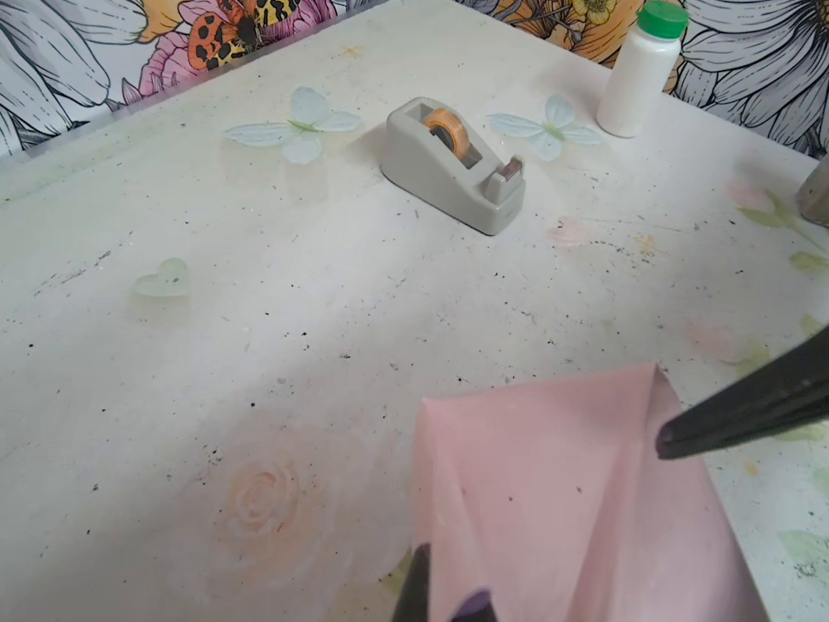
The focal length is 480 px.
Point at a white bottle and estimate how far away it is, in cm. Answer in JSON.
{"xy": [651, 49], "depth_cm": 42.7}
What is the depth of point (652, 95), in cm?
46.1
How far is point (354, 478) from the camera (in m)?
0.257
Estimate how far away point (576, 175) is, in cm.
44.4
